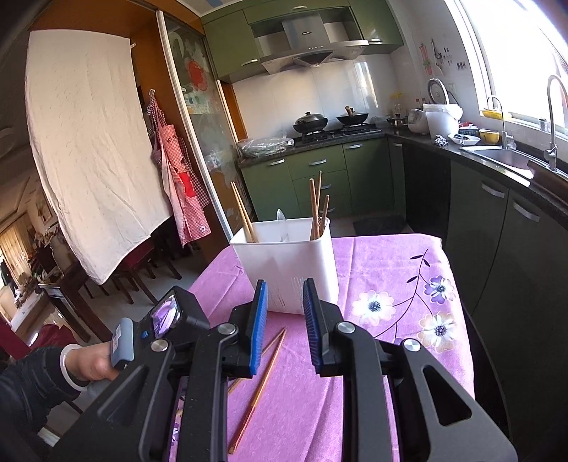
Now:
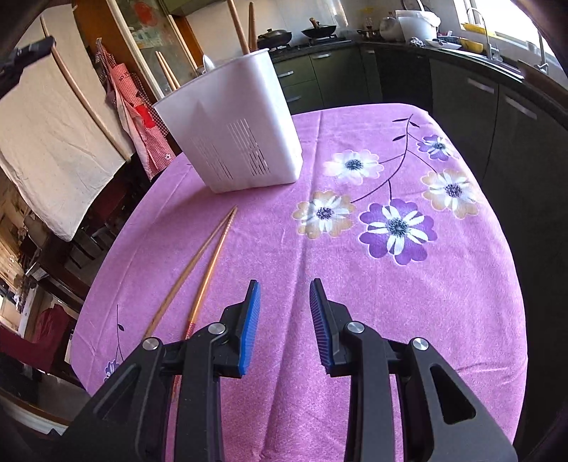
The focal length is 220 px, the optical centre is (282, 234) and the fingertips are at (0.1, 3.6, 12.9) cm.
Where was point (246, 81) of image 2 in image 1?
[313, 258]
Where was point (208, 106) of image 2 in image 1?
[280, 263]
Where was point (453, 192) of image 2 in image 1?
[440, 332]
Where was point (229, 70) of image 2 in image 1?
[303, 247]
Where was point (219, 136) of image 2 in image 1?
[282, 282]
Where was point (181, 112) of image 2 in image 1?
[256, 258]
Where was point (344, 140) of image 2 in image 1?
[370, 280]
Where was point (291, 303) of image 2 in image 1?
[323, 402]
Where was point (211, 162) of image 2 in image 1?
[271, 292]
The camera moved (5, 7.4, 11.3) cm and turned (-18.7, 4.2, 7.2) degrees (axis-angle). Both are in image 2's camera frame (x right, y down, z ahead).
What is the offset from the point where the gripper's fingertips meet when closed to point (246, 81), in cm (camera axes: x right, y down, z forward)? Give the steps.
Same point in image 1: (313, 258)
Lens distortion: too large to triangulate
Estimated depth ≈ 16.2 cm
Right of the camera ≈ -3.2 cm
Down from the camera ≈ -13.9 cm
From the fingertips = (right, down, depth) - fingertips = (-3.2, -13.9, 16.2) - (0.1, 3.6, 12.9) = (-3.3, -17.5, 3.3) cm
Would the fingertips close on that exact spot? no
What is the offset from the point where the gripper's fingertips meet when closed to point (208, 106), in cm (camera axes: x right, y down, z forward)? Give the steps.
Same point in image 1: (280, 263)
Lens distortion: too large to triangulate
Estimated depth ≈ 19.0 cm
Right of the camera ≈ -7.6 cm
Down from the camera ≈ -13.2 cm
From the fingertips = (right, down, depth) - fingertips = (-7.6, -13.2, 19.0) - (0.1, 3.6, 12.9) = (-7.7, -16.8, 6.1) cm
Would the fingertips close on that exact spot? no
